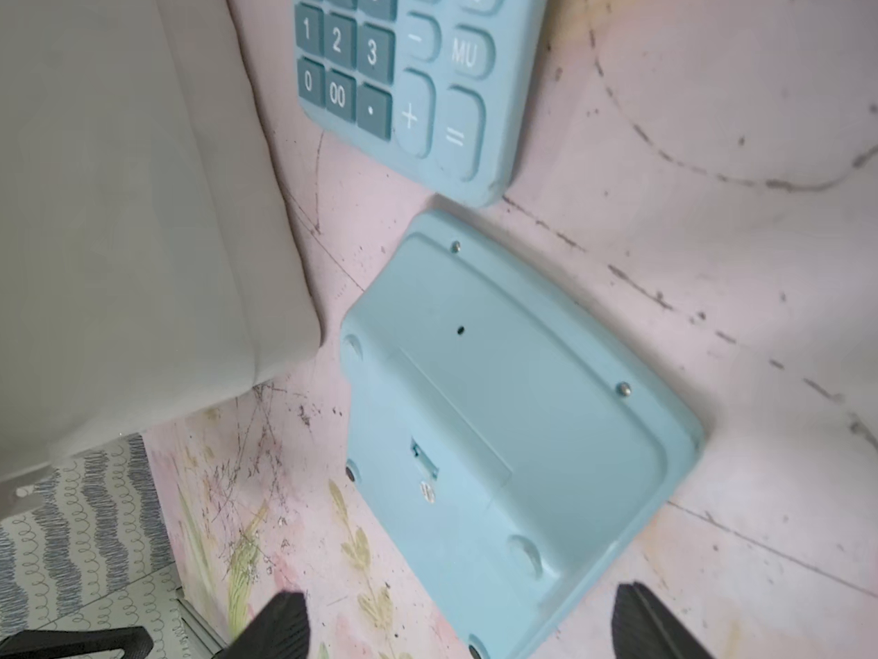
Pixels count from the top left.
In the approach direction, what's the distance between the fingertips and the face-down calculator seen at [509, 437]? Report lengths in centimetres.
5.2 cm

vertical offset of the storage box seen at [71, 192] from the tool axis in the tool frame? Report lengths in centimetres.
Up: 6.0 cm

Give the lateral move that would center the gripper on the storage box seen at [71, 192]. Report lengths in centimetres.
Left: 13.9 cm

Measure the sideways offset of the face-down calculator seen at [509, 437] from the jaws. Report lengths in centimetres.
Right: 1.5 cm

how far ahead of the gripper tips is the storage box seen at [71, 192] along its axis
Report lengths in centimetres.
10.9 cm

